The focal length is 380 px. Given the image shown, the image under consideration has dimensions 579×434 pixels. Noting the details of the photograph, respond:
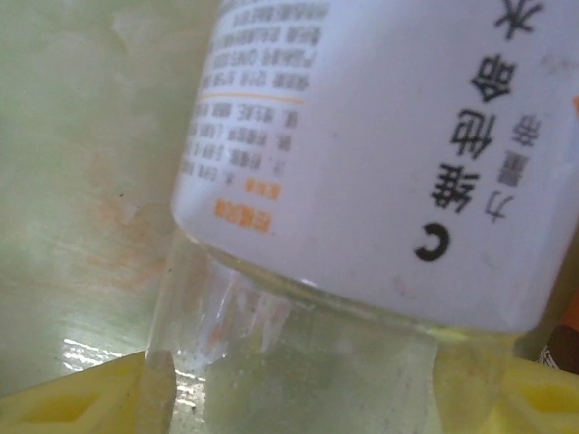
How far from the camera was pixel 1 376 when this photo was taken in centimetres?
11.0

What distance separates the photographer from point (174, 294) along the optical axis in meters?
0.105

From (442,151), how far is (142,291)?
0.301ft

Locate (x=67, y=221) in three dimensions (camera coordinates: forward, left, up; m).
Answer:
(0.104, 0.060, -0.001)

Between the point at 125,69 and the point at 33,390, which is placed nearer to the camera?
the point at 33,390

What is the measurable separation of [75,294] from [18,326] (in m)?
0.019

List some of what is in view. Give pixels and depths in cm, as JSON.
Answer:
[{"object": "white-labelled bottle", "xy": [393, 145], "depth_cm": 4.7}]

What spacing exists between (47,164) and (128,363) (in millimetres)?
57

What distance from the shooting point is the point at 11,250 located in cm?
10.5

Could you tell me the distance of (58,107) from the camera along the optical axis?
0.325 ft

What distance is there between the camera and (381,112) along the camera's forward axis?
47 millimetres

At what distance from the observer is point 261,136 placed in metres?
0.053

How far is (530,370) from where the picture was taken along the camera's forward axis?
0.235ft

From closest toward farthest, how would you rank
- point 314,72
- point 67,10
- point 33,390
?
point 314,72 < point 33,390 < point 67,10

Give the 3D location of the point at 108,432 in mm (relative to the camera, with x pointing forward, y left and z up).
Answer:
(66, 31, -37)

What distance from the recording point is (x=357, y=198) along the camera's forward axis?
4.7 centimetres

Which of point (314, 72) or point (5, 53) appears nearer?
point (314, 72)

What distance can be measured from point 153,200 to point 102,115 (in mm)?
26
